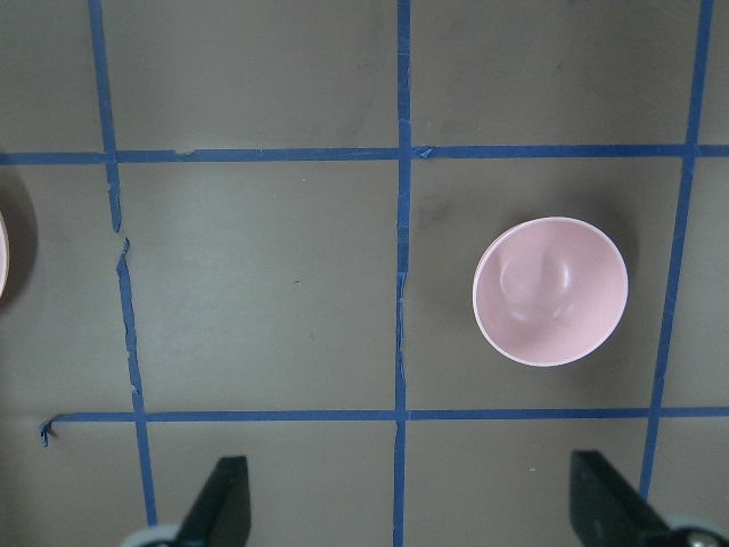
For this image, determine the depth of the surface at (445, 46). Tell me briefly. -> About 16.3 inches from the camera.
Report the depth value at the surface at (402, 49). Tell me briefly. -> 16.4 inches or so.
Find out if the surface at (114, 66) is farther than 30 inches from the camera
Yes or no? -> No
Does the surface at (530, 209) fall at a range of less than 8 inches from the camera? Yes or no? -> No
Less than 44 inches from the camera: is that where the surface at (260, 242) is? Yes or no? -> Yes
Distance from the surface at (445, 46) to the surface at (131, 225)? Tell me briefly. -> 11.7 inches
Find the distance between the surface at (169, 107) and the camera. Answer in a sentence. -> The camera is 16.8 inches from the surface at (169, 107).
